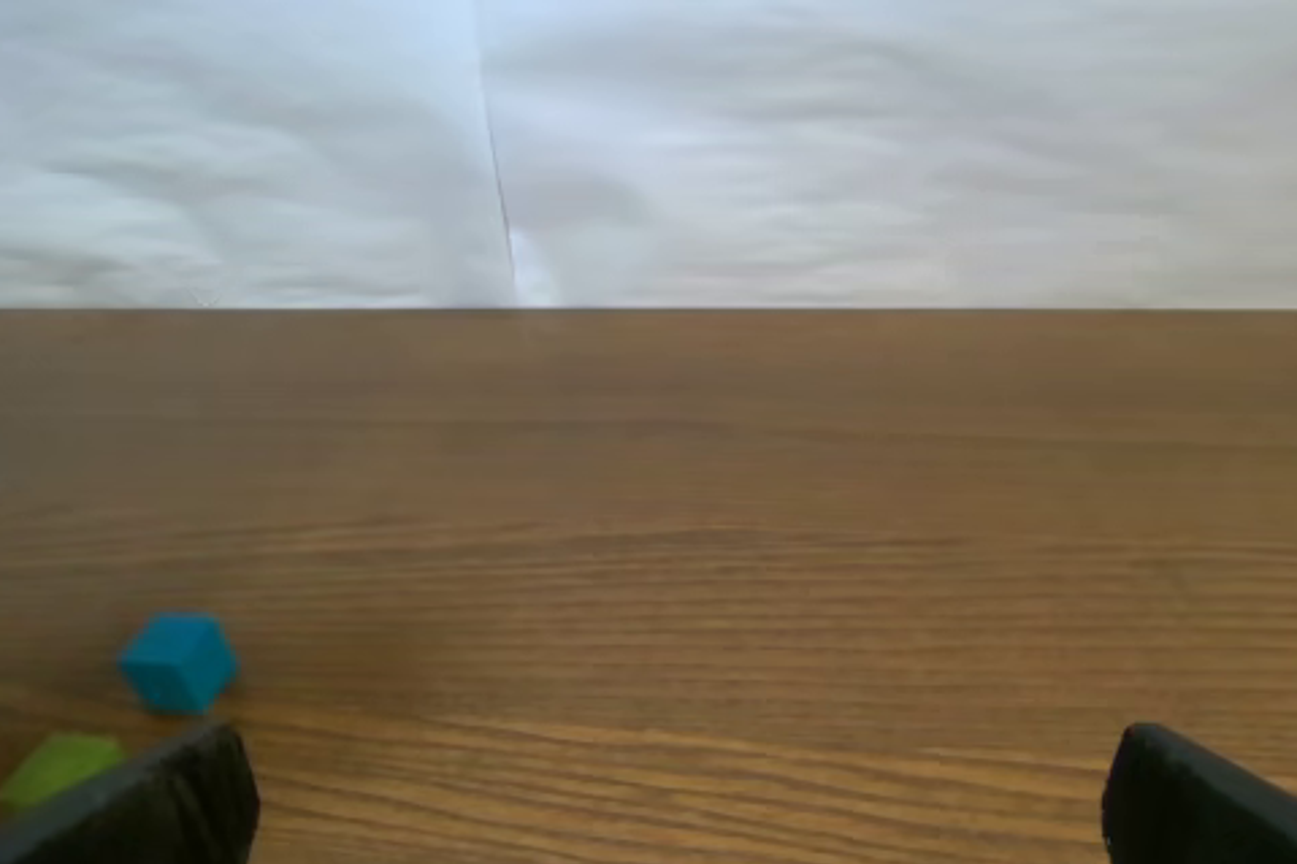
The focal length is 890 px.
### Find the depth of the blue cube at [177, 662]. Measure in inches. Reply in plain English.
The blue cube at [177, 662] lies at roughly 13.0 inches from the camera.

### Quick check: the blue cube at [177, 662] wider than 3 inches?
no

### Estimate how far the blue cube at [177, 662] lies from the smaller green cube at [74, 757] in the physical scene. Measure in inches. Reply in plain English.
The Euclidean distance from the smaller green cube at [74, 757] to the blue cube at [177, 662] measures 1.9 inches.

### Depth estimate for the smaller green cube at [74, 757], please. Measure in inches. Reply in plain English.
The camera is separated from the smaller green cube at [74, 757] by 11.4 inches.

